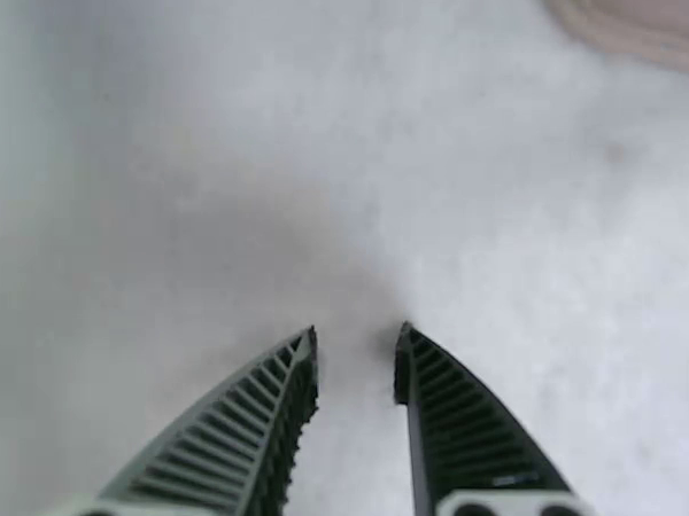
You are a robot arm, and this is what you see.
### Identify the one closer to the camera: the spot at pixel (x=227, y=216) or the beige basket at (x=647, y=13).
The beige basket at (x=647, y=13)

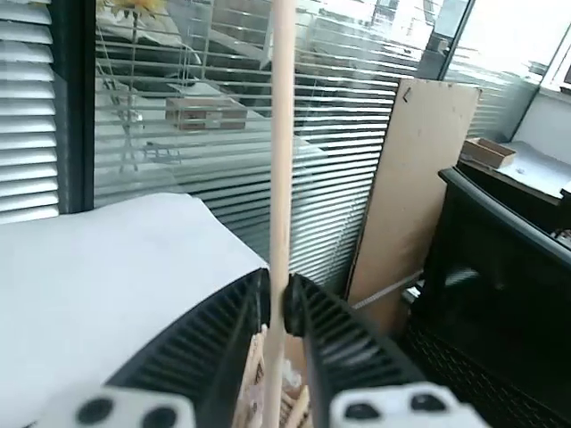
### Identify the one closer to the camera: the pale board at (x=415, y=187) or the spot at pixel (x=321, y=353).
The spot at pixel (x=321, y=353)

